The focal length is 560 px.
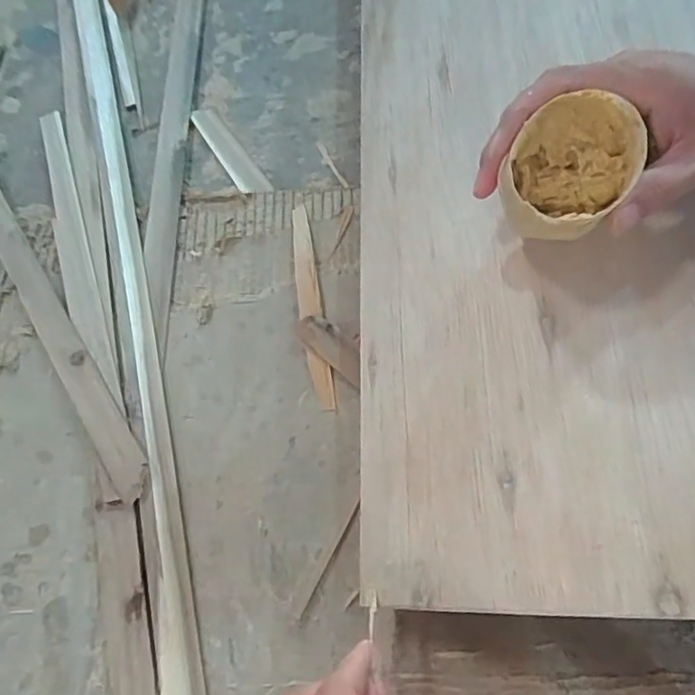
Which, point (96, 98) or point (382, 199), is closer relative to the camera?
point (382, 199)

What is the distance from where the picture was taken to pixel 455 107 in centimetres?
35.8

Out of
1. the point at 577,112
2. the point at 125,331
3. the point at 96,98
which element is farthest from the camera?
the point at 96,98

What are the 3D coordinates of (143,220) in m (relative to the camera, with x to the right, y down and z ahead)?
(-0.161, -0.100, 0.442)

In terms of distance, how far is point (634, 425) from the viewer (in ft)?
0.833

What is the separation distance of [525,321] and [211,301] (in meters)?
0.225

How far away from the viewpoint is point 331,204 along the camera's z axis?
0.441 metres

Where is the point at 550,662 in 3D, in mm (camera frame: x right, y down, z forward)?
(111, 172, 306)

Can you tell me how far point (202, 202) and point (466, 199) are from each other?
0.222 meters

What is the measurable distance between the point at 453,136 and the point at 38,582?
37.1 centimetres

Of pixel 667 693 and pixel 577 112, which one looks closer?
pixel 577 112

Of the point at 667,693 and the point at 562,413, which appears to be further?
the point at 667,693

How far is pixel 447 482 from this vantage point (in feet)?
0.919

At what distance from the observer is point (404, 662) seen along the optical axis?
310mm

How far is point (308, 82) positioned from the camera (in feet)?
1.644

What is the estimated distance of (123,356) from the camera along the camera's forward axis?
0.387m

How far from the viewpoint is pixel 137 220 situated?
17.38 inches

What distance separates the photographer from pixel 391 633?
12.46 inches

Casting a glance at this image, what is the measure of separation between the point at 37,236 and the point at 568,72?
395 mm

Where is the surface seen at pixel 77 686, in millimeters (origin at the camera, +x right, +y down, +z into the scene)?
(-151, 190, 314)

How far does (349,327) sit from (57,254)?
234 millimetres

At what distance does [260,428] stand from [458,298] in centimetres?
15.3

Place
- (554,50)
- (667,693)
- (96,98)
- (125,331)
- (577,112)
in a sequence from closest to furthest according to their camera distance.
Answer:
(577,112), (667,693), (554,50), (125,331), (96,98)
